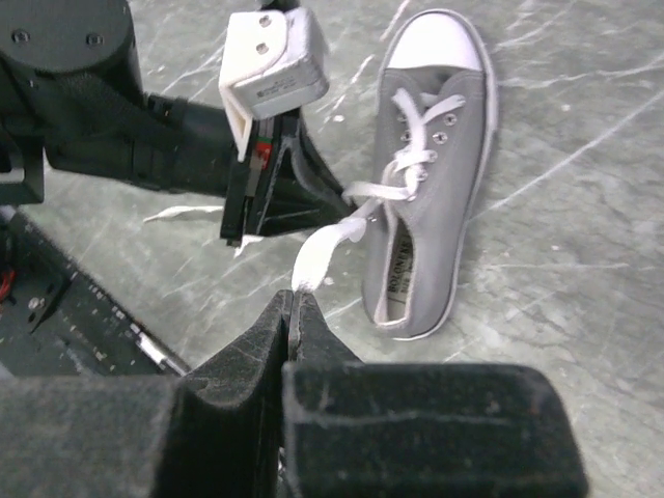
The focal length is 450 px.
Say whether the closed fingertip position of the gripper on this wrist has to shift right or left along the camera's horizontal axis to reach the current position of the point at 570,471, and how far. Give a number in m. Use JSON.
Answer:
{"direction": "right", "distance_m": 0.028}

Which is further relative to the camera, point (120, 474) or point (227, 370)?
point (227, 370)

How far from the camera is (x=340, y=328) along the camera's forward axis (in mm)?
363

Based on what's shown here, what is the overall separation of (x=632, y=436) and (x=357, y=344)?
19.2 cm

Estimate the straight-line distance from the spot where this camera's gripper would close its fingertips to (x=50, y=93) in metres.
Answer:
0.143

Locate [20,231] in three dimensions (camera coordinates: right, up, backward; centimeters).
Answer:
(-33.2, 1.8, -46.1)

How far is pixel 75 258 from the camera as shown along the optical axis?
44.4 cm

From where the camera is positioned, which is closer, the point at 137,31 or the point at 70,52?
the point at 70,52

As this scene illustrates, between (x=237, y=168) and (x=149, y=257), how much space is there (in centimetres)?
22.0

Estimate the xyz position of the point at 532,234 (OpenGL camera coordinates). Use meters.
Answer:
(0.148, 0.010, -0.338)

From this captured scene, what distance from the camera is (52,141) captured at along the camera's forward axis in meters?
0.234

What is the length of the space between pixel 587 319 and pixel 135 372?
0.374 m

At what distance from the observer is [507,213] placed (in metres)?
0.345

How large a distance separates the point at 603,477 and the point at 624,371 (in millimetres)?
71

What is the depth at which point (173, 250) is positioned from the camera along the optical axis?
41.5 cm

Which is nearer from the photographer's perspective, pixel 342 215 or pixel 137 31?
pixel 342 215

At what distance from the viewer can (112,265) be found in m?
0.431

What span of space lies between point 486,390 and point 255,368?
0.182ft

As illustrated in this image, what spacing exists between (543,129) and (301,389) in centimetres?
36.9

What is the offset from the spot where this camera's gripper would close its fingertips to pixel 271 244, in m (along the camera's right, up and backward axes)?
(-0.041, 0.022, -0.241)

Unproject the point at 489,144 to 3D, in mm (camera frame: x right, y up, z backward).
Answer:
(118, 78, -342)

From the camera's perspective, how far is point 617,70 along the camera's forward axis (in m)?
0.341

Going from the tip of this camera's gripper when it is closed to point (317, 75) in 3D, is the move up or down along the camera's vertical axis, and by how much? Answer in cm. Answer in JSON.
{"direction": "up", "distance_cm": 9.7}

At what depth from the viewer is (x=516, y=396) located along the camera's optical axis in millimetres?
33

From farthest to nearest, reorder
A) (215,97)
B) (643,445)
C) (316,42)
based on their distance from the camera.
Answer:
(215,97), (643,445), (316,42)

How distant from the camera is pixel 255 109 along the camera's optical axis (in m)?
0.213

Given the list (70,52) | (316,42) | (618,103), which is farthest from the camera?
(618,103)
